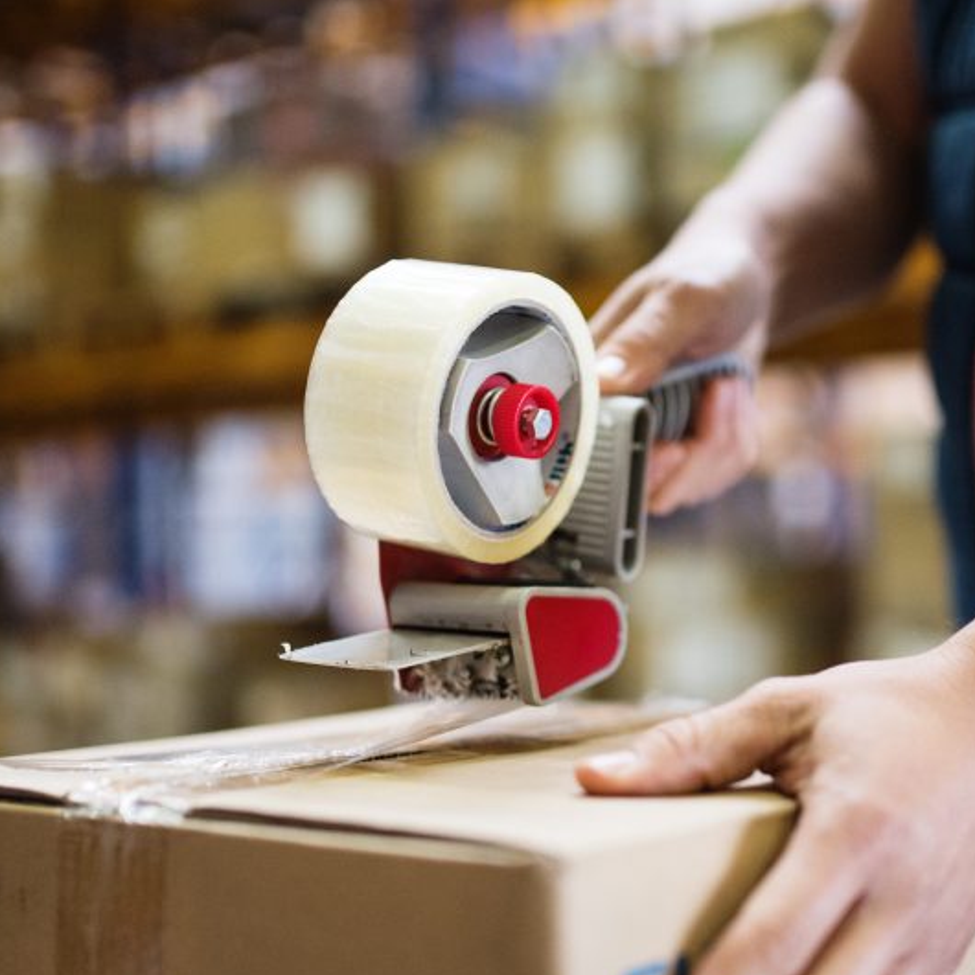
Question: what depth is the tape gun at 484,475 at
Tell me briefly.
Answer: 0.734 m, roughly.

